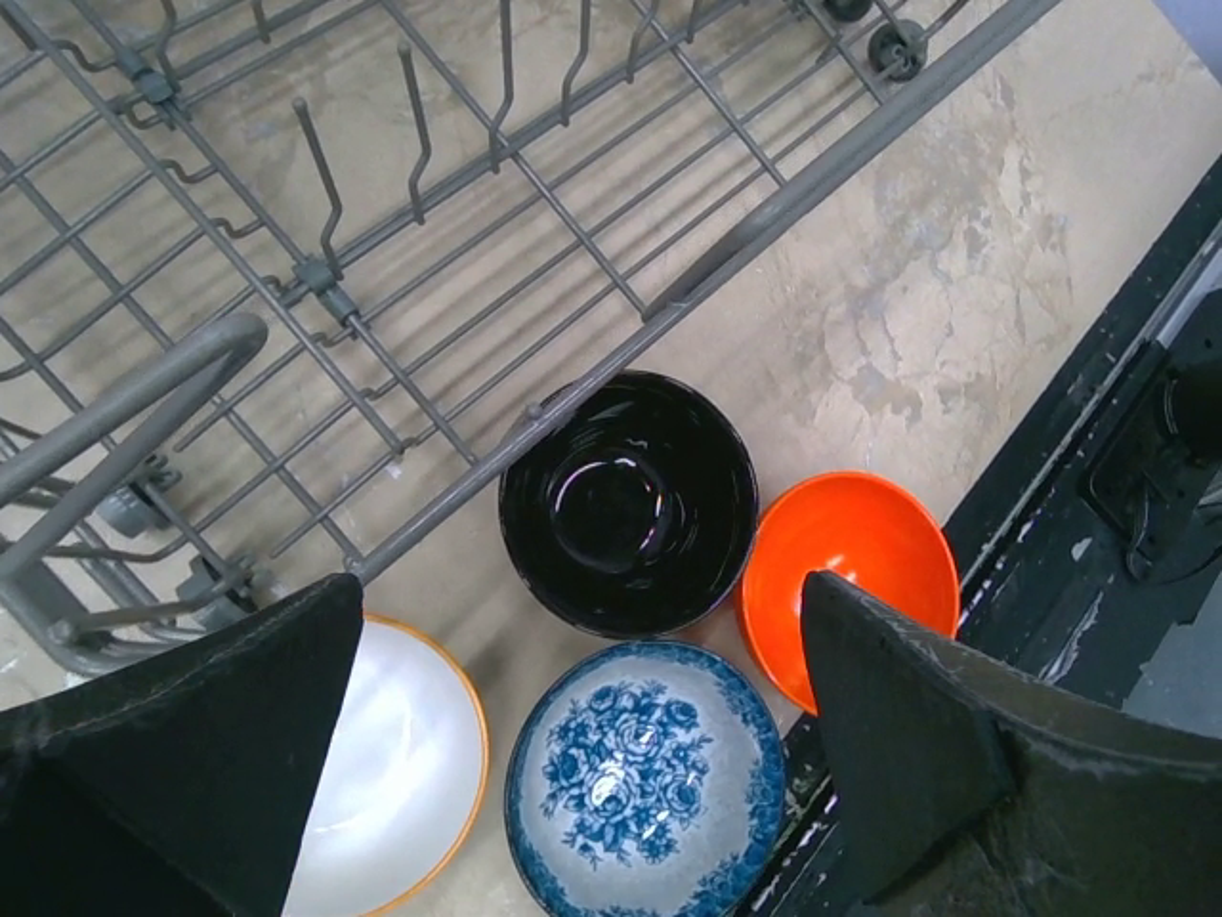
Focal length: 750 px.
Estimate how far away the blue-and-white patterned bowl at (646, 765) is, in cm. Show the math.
Physical size: about 11.5 cm
Opposite edges: (508, 779), (783, 779)
Size in pixels = 783 - 508 = 275 px
Distance from the camera = focal length * physical size / size in pixels = 750 * 11.5 / 275 = 31.4 cm
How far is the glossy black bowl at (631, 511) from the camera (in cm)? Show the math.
Physical size: about 11.1 cm
Opposite edges: (540, 599), (734, 431)
Size in pixels = sqrt((734 - 540)^2 + (599 - 431)^2) = 257 px
Distance from the camera = focal length * physical size / size in pixels = 750 * 11.1 / 257 = 32.4 cm
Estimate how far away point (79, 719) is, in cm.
7.7
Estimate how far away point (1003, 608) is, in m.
0.421
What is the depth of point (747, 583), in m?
0.327
